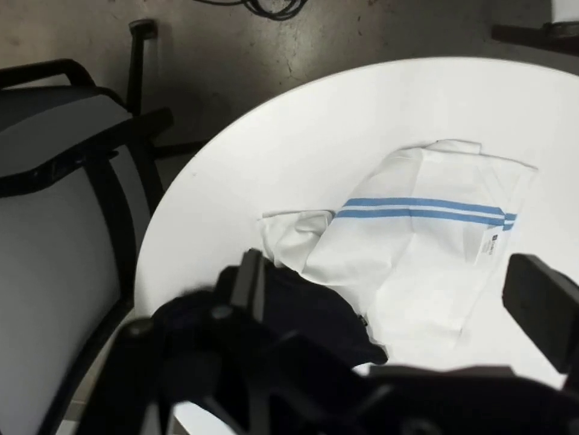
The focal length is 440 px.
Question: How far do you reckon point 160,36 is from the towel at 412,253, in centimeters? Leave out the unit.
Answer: 109.4

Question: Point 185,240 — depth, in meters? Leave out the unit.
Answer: 0.681

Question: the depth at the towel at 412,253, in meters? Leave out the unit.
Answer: 0.605

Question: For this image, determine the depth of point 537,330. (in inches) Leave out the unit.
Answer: 5.4

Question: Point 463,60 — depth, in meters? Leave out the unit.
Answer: 0.496

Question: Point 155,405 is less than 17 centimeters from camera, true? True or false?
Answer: true

